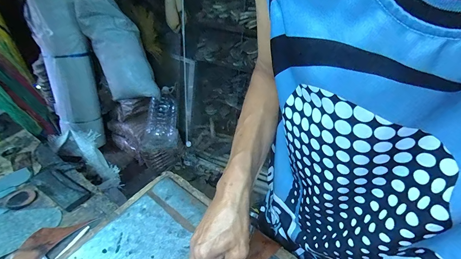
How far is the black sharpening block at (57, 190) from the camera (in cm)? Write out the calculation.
Opposite edges: (40, 171), (81, 204)
Physical size ≈ 11.6 cm
Size in the image = √((81 − 40)² + (204 − 171)²) = 53 px
Focal length ≈ 250 px
Depth = focal length × physical size / size in the image = 250 × 11.6 / 53 = 54.7 cm
